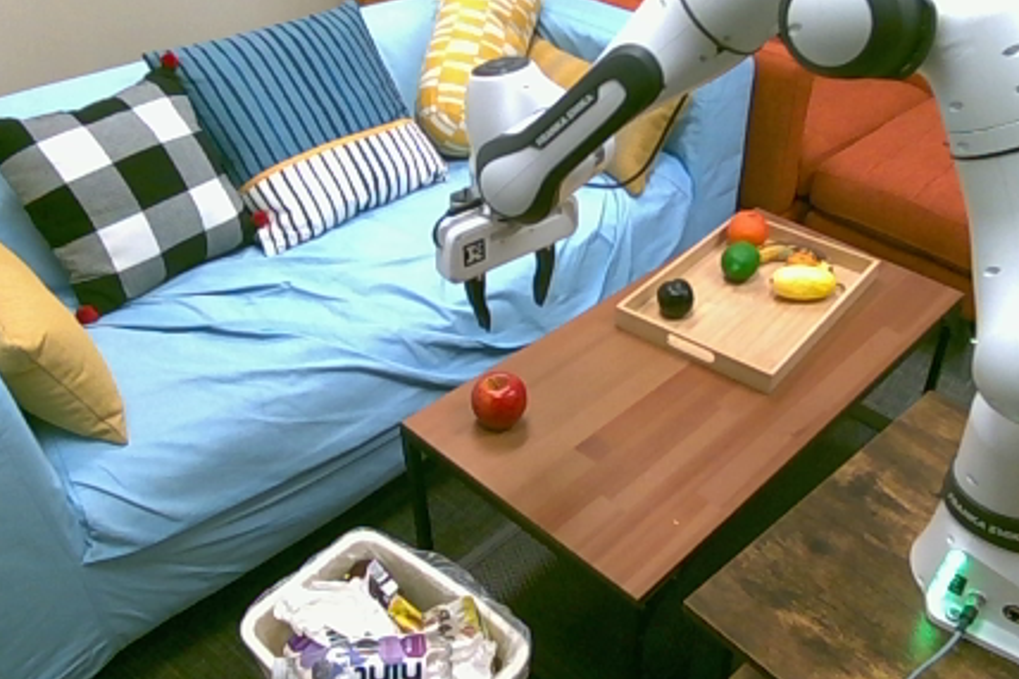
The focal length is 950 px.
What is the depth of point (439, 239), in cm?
112.8
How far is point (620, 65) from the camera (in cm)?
87.8
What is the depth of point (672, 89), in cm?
89.4
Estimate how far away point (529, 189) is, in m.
0.975
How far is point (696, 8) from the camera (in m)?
0.844
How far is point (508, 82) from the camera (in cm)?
104.3
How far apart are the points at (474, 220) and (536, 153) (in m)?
0.206
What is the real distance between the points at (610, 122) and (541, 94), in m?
0.170
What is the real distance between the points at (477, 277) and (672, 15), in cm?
44.9
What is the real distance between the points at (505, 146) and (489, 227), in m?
0.194
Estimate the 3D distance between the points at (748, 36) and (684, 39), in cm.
5.8
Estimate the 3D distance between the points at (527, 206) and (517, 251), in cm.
21.6
